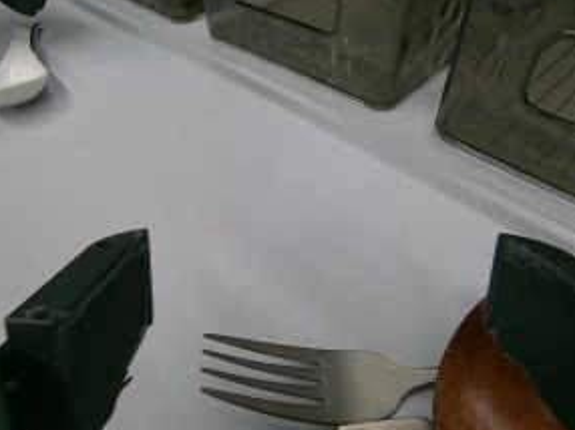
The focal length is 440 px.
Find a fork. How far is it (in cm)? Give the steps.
Location: (354, 390)
Endpoints: (313, 420), (321, 350)
Apparent size = sqrt((321 - 313)**2 + (420 - 350)**2) = 70 px
Physical size ~ 2.2 cm
Depth = focal length * physical size / apparent size = 440 * 2.2 / 70 = 13.8 cm
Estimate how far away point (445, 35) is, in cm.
23.3
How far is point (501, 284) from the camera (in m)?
0.090
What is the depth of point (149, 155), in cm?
22.0
